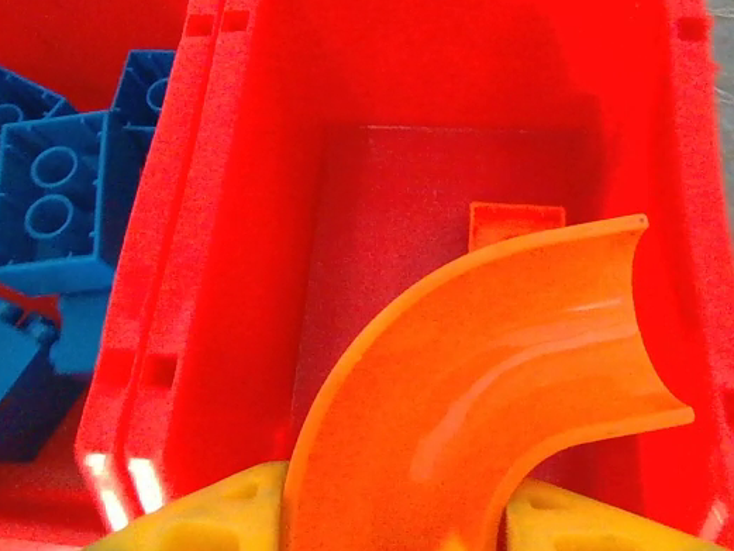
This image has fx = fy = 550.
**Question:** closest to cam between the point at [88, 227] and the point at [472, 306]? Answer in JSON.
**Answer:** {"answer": "point at [472, 306]"}

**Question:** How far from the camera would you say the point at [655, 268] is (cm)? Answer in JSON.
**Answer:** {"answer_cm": 12.4}

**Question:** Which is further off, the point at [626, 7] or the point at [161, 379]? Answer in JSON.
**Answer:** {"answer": "point at [626, 7]"}

